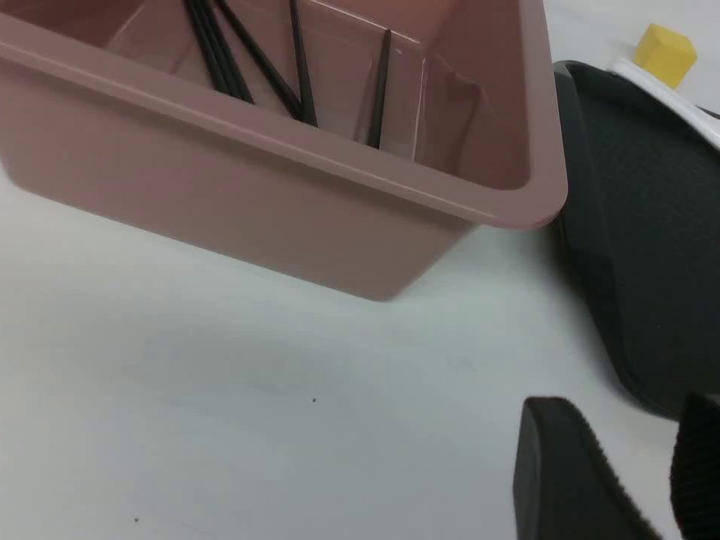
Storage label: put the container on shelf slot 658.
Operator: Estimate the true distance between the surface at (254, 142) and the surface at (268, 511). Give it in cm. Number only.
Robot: 11.8
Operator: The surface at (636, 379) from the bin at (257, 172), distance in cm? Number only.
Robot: 19.1
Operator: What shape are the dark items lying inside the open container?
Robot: They are long, thin sticks that taper towards one end.
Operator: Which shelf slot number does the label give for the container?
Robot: The label gives shelf slot 658.
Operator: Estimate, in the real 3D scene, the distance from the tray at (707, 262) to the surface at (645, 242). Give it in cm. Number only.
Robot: 4.2
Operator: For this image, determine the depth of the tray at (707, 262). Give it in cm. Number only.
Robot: 38.7
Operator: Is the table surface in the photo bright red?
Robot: No, the table surface is a pale white or light grey.
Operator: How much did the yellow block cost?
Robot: Can't tell from the photo.
